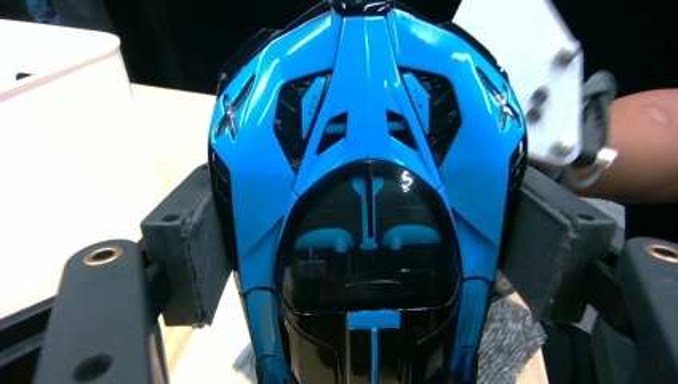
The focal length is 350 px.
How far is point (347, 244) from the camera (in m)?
0.078
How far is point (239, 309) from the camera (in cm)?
23.8
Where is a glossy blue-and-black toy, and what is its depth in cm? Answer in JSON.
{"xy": [368, 151], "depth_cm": 7.2}
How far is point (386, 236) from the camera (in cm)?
7.7
